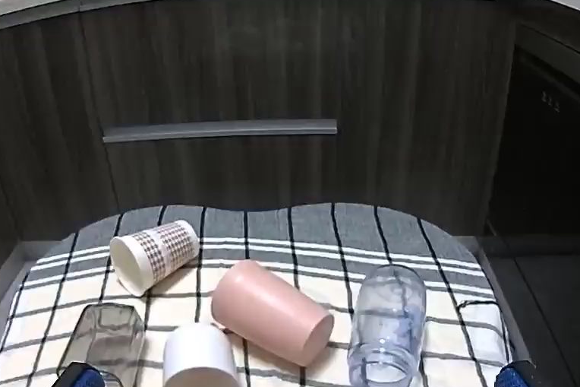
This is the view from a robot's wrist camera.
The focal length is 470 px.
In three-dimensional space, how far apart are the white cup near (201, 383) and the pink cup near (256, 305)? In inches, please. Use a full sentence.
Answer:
The direct distance between the white cup near (201, 383) and the pink cup near (256, 305) works out to 3.8 inches.
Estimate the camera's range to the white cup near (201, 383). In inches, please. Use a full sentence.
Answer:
In camera coordinates, the white cup near (201, 383) has a depth of 14.8 inches.
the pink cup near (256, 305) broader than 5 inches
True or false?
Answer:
False
